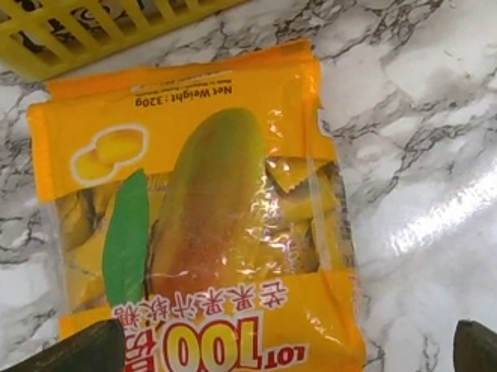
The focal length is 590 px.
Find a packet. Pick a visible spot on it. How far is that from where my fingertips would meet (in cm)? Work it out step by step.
Where the fingertips would meet: at (286, 334), depth ≈ 14.9 cm
Packet: at (189, 178), depth ≈ 24.1 cm
Forward = object depth - fingertip depth = 24.1 - 14.9 = 9.2 cm
Right of the fingertips ≈ -4.4 cm
Down from the fingertips ≈ -5.2 cm
Total distance = sqrt(forward^2 + right^2 + down^2) = sqrt(9.2^2 + (-4.4)^2 + (-5.2)^2) = 11.4 cm
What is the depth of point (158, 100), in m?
0.252
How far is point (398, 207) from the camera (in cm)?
31.6
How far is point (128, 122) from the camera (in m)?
0.249
